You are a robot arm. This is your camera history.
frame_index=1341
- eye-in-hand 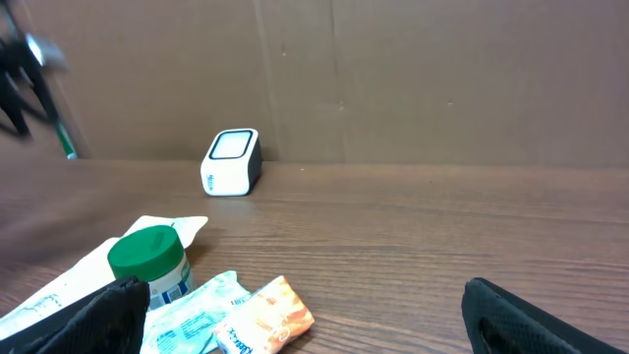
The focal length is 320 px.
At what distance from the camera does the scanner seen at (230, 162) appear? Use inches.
22.1 inches, roughly.
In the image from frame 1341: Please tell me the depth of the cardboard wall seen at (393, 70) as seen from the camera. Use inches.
21.8 inches.
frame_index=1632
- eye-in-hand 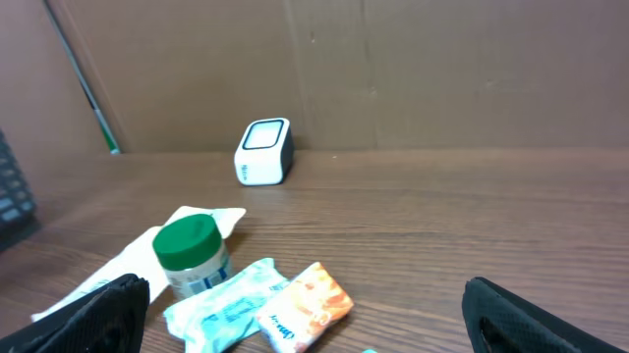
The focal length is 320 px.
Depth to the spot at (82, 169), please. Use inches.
The camera is 35.3 inches from the spot at (82, 169).
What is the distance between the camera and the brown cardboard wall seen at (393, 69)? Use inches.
Its depth is about 22.0 inches.
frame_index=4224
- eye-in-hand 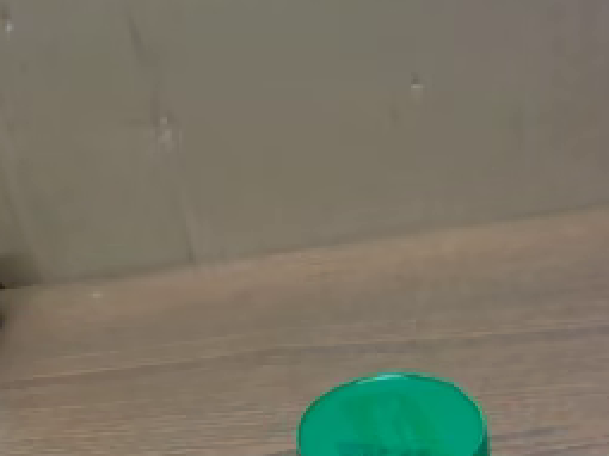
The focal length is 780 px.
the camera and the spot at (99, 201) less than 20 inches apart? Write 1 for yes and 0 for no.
0
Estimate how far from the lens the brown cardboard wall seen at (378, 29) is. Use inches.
22.7 inches.
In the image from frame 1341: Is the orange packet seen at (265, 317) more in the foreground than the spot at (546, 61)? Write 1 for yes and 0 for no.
1
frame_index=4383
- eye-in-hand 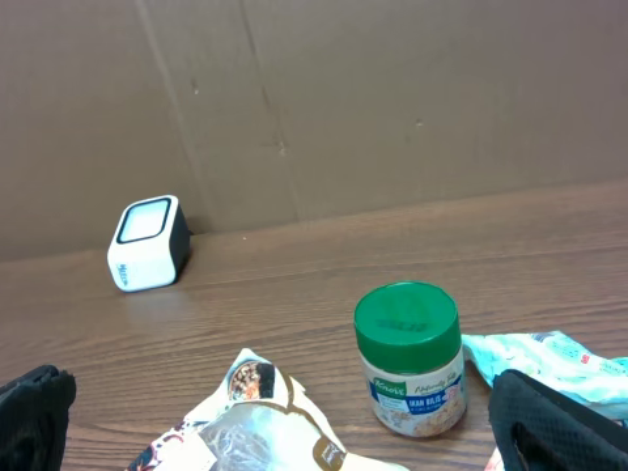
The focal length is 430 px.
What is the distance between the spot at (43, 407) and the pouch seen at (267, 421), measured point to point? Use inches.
That's roughly 9.0 inches.
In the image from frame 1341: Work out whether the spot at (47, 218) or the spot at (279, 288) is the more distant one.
The spot at (47, 218) sits farther back.
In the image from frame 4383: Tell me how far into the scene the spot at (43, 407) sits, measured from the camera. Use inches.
It's about 3.1 inches away.
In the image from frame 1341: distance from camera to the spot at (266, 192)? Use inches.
That's 22.7 inches.
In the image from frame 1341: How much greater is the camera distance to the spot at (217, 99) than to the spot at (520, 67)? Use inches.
Approximately 8.4 inches.
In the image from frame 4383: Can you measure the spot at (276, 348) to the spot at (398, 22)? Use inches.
I'd say 16.0 inches.
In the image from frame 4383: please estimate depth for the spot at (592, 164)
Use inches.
That's 22.1 inches.
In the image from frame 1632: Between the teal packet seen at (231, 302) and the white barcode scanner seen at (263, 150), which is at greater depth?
The white barcode scanner lies farther out.
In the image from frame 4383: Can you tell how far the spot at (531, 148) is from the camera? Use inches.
Approximately 22.2 inches.
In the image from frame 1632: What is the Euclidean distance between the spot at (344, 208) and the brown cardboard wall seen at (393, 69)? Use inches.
Estimated: 10.6 inches.
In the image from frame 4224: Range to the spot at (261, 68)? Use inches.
It's about 23.3 inches away.
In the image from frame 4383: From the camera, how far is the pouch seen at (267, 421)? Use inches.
Approximately 11.3 inches.
